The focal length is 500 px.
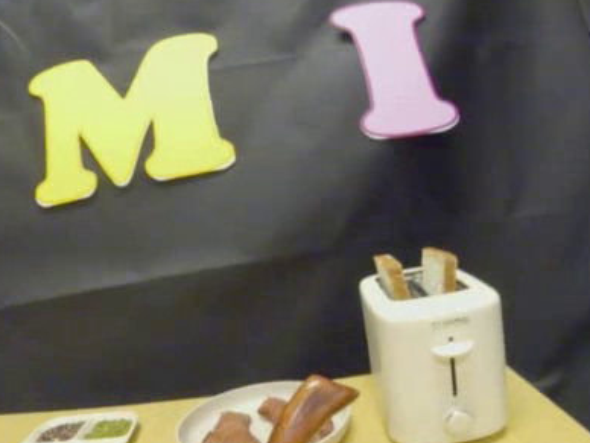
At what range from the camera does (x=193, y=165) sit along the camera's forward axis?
794 mm

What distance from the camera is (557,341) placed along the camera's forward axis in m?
0.78

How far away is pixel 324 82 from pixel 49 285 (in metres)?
0.61

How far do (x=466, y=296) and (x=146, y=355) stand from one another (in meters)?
0.56

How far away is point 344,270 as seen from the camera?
0.78m

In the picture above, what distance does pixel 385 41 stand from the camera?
0.79 meters

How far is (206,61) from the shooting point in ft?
2.64

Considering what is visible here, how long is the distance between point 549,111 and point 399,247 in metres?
0.40

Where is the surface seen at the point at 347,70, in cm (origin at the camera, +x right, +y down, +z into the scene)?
(8.6, -29.3, 79.1)

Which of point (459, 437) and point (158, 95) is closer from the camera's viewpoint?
point (459, 437)

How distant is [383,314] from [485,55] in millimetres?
631

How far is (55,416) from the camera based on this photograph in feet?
2.14

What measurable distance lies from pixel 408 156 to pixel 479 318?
43.5cm

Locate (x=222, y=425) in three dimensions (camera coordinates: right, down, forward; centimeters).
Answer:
(-8.8, 27.2, 53.0)

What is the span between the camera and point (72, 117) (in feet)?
2.63

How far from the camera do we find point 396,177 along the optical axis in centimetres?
78.1

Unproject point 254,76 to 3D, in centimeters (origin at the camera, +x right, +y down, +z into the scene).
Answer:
(-6.7, -28.2, 80.0)

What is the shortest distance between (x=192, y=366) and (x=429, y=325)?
0.50m

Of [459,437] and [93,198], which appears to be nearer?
[459,437]

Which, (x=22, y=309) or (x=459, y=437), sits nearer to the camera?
(x=459, y=437)

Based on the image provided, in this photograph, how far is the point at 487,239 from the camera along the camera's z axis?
2.569 ft
